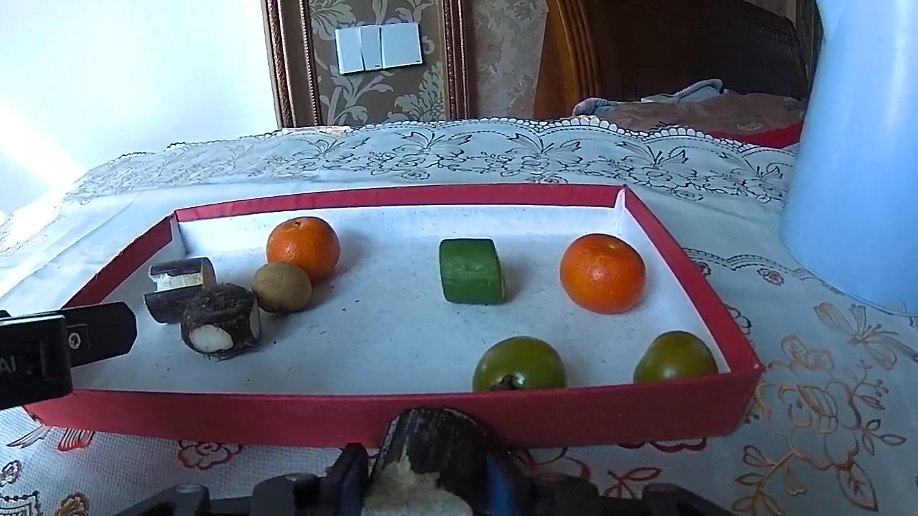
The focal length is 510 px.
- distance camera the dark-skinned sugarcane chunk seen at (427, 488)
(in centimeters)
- I'd estimate 12.0 cm.
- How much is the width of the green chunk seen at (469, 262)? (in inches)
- Around 1.1 in across.
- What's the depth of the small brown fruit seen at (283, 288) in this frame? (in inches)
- It's 10.1 in away.
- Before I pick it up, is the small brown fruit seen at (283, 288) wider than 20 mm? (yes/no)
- Yes
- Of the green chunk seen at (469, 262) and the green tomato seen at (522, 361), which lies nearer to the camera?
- Closer: the green tomato
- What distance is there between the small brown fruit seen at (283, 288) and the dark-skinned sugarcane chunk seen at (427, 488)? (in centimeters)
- roughly 16.7 cm
